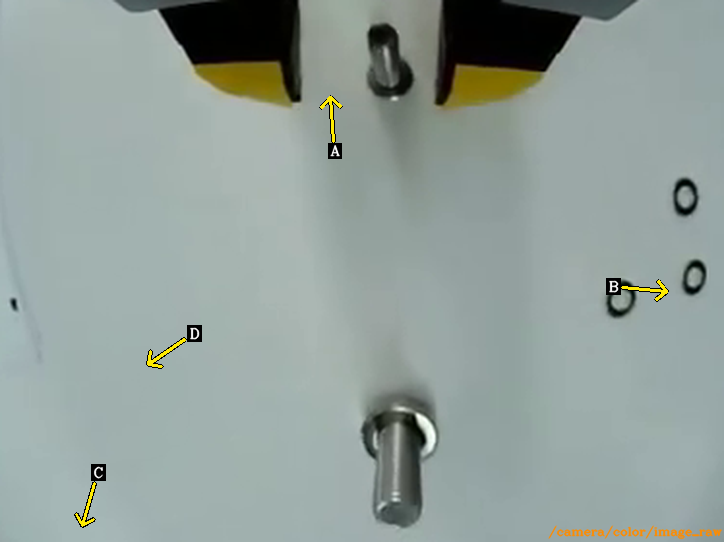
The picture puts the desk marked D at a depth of 8.2 inches.
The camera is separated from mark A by 6.5 inches.
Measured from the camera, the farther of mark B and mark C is mark C.
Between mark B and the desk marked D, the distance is 11.2 inches.
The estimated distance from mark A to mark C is 16.9 inches.
